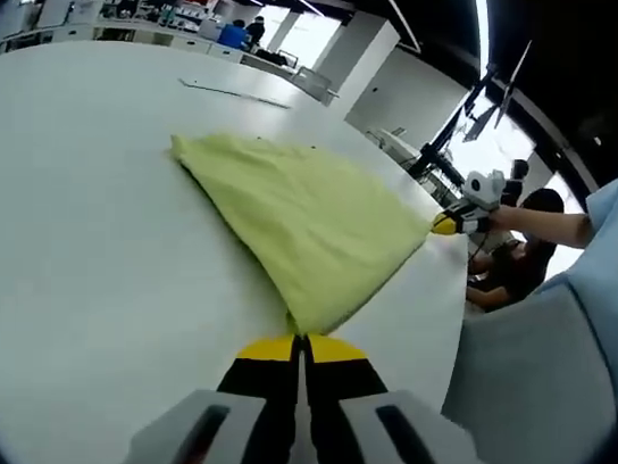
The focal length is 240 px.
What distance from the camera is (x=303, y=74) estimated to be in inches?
99.11

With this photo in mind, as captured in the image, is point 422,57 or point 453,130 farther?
point 422,57

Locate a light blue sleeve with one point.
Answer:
[617, 251]

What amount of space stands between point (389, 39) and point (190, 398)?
16.161 feet

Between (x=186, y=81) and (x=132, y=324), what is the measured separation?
1.456 ft

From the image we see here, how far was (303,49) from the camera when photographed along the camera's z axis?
4.29 metres

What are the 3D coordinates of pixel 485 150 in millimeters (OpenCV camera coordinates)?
(3274, -1494, 3343)

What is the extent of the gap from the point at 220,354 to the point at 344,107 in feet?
15.35

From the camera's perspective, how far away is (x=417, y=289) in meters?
0.24

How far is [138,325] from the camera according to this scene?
0.08 m

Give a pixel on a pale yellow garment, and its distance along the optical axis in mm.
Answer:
[305, 223], 194 mm

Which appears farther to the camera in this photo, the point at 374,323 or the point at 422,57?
the point at 422,57

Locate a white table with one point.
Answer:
[72,251]

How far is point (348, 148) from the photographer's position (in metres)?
0.54

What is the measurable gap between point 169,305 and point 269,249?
0.07 metres

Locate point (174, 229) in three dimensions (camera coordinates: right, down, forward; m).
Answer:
(-0.083, -0.002, 0.131)

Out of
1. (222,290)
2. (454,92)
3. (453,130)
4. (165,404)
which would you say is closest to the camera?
(165,404)

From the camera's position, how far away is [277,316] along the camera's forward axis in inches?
5.12

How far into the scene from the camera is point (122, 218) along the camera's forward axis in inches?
4.39

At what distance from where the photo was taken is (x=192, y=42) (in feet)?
4.67
